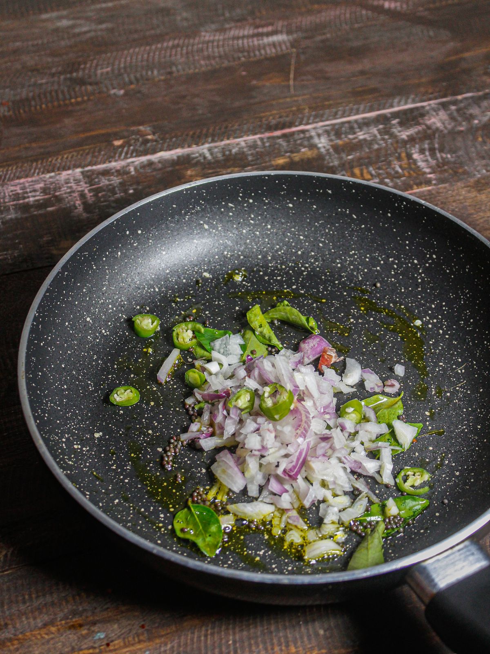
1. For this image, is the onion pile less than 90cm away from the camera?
yes
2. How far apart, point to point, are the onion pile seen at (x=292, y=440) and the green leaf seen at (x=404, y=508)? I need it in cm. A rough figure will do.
Straight line: 7cm.
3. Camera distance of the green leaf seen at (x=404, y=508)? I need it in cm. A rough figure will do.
I'd estimate 46cm.
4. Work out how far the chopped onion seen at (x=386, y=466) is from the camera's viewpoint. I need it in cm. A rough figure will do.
Estimated at 47cm.
